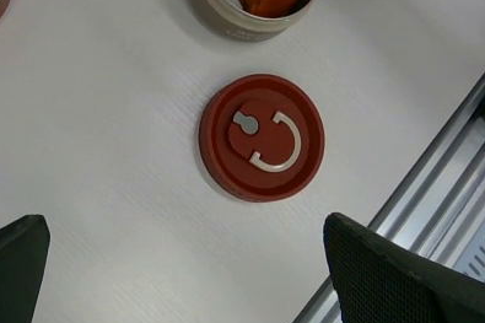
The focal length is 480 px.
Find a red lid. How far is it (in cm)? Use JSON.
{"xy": [260, 127], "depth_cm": 42.7}
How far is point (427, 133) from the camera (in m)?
0.49
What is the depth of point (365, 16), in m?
0.49
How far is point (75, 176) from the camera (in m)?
0.40
